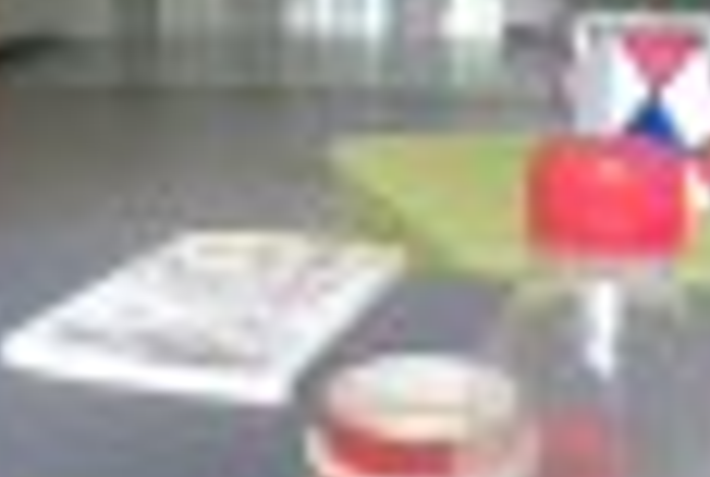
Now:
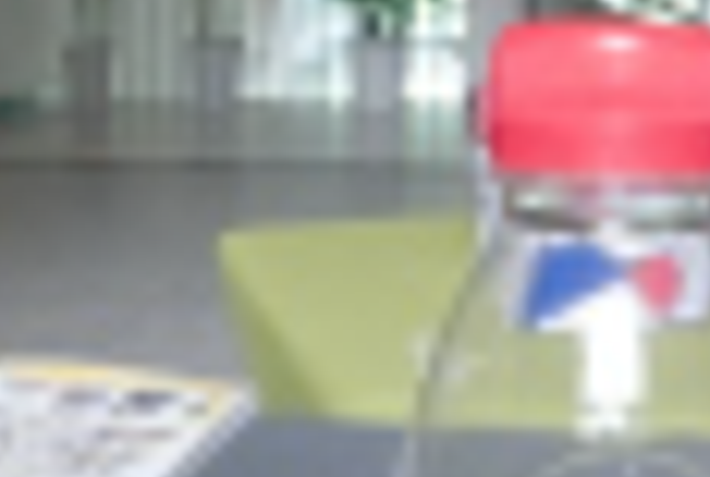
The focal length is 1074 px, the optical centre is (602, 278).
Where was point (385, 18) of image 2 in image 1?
out of view
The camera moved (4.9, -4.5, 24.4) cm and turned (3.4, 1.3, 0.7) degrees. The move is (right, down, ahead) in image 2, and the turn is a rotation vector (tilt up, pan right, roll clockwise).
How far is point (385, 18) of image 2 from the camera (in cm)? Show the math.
In image 1: out of view, so can't triangulate
Depth by eye ≈ 593.0 cm
